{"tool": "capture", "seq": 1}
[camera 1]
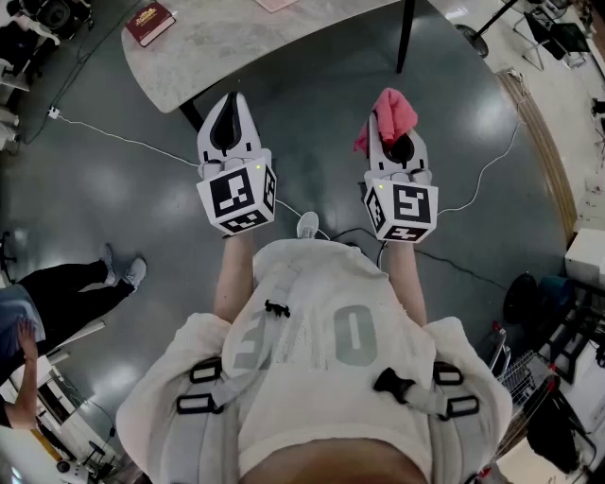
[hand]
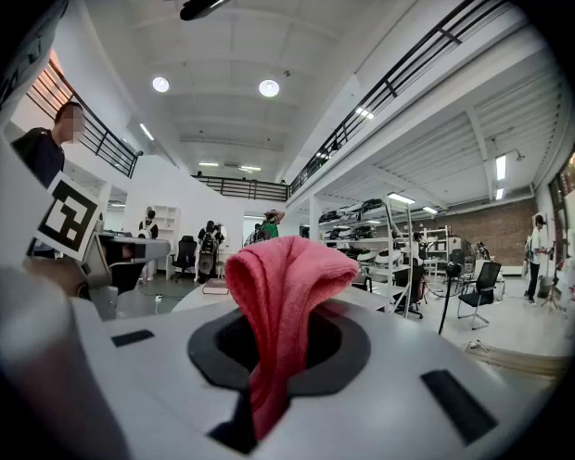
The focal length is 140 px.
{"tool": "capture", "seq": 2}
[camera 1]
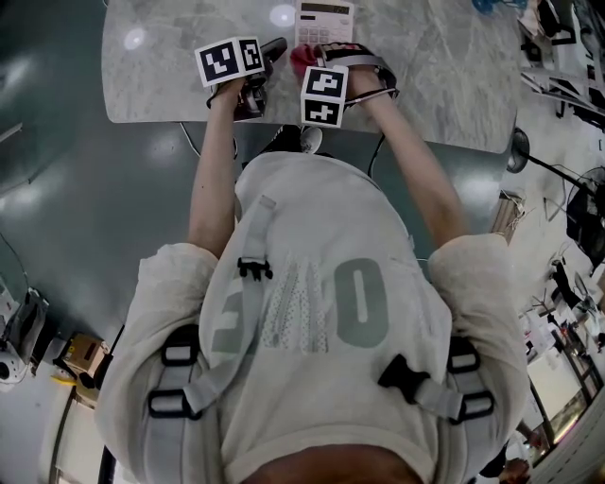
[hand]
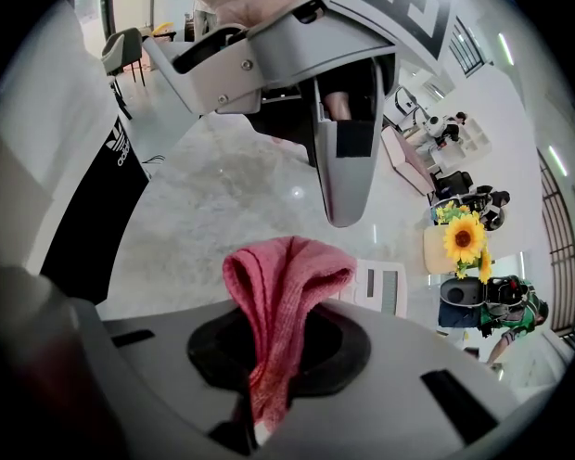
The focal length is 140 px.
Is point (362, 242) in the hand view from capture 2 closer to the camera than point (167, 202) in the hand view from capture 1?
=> Yes.
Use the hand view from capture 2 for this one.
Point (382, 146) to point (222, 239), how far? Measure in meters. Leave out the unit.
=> 0.45
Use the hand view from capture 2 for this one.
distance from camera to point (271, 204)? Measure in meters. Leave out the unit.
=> 0.14
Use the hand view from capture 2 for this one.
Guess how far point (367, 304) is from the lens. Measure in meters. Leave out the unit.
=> 0.13
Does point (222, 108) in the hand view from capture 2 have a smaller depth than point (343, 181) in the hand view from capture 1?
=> Yes.
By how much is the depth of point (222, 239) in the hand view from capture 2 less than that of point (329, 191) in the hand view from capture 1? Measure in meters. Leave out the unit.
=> 3.54
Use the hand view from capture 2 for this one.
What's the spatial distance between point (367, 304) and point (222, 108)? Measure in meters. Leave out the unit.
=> 0.21
